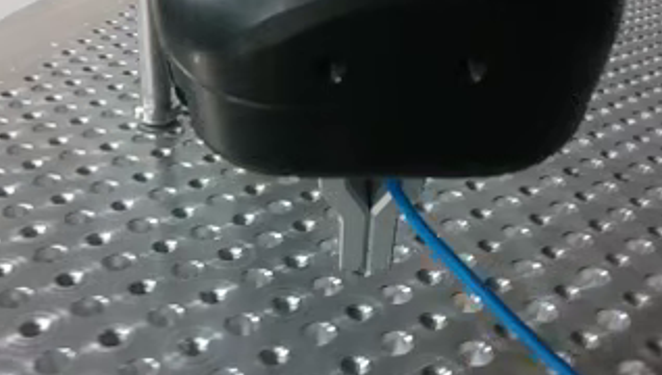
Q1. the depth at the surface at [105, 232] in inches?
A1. 7.6 inches.

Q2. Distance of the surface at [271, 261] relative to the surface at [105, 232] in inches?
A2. 2.1 inches.

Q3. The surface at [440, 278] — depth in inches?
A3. 7.4 inches.

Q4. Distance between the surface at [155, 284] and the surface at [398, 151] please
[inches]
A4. 4.3 inches.

